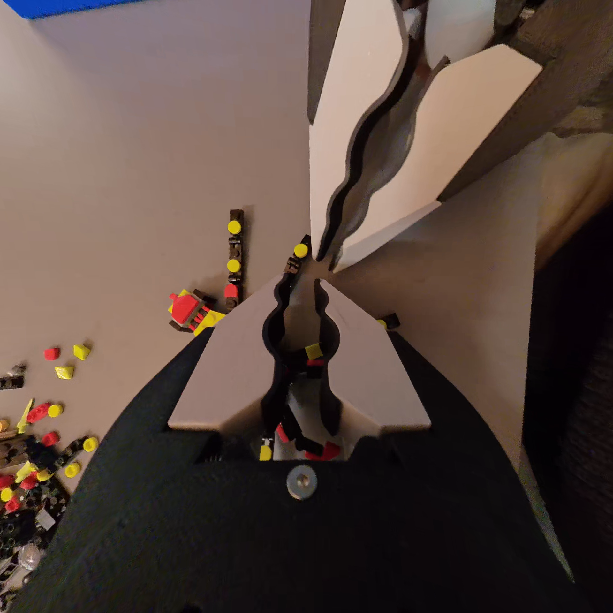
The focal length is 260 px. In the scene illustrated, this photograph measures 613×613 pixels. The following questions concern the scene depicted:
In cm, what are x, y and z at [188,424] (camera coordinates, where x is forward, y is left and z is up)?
(6.4, 2.9, -2.9)

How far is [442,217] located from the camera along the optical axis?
15.9 cm

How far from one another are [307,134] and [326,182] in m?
0.086

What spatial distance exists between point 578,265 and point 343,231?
0.143 m

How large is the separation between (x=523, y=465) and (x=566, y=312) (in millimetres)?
94

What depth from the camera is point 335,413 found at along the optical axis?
0.239ft

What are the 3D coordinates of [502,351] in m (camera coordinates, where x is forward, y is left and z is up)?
(0.147, -0.112, -0.026)

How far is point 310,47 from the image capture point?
0.311ft

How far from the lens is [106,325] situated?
0.176 metres

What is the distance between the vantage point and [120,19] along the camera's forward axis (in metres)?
0.203

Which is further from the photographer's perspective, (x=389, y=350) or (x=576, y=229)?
(x=576, y=229)

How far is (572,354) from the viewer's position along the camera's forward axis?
5.32 inches

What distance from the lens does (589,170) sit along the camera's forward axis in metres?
0.199

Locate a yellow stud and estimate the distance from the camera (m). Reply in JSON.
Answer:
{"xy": [301, 250], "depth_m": 0.158}

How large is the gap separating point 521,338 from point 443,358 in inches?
1.73

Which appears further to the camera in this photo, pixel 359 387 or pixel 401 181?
pixel 401 181

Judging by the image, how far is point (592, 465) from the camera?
11.4 cm

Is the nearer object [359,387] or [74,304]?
[359,387]
